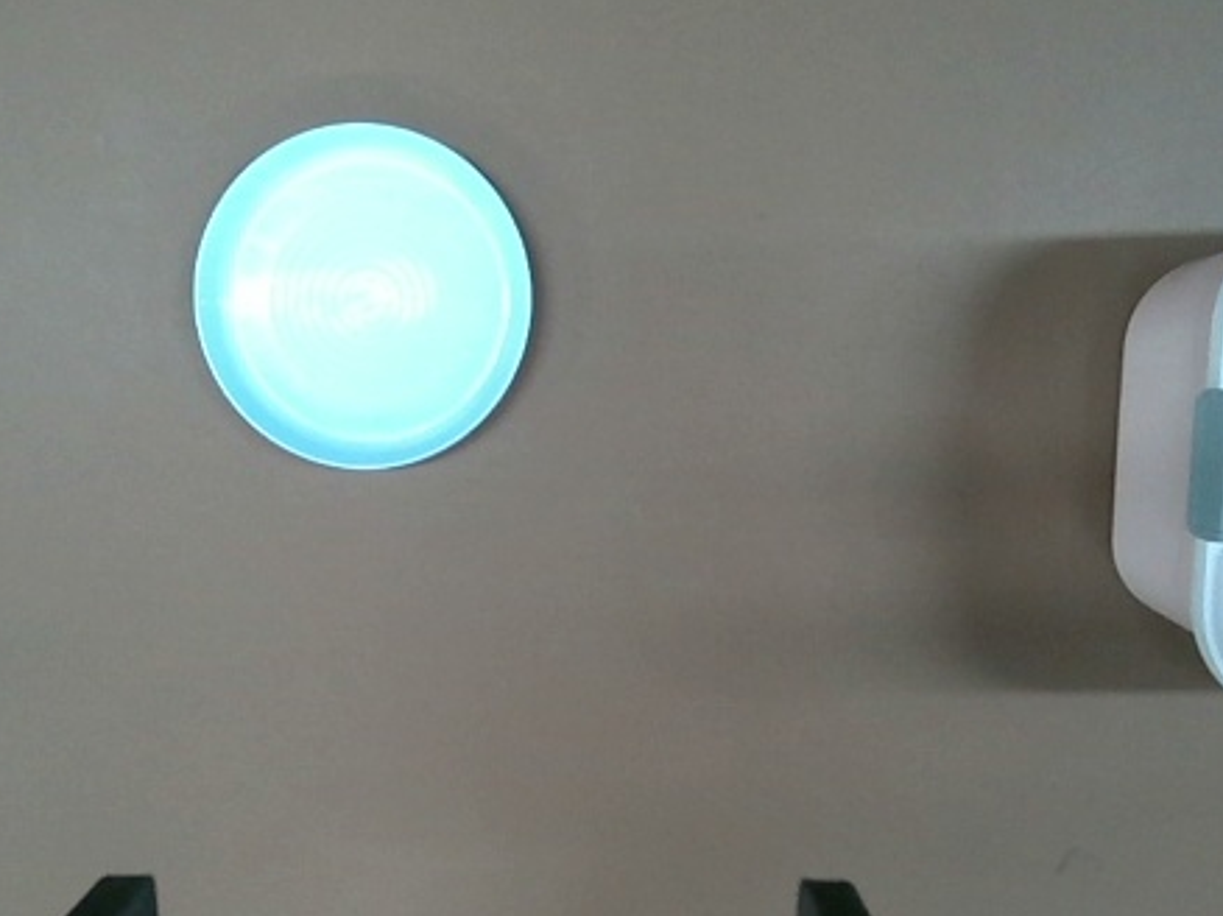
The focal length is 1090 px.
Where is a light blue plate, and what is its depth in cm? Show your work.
Pixel: (358, 266)
Opposite edges: (362, 124), (362, 467)
Size in the image = 467 - 124 = 343 px
True size ≈ 18.5 cm
Distance = focal length * true size / size in the image = 1090 * 18.5 / 343 = 58.8 cm
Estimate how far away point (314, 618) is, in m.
0.638
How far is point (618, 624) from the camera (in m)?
0.633
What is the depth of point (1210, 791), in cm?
63.8
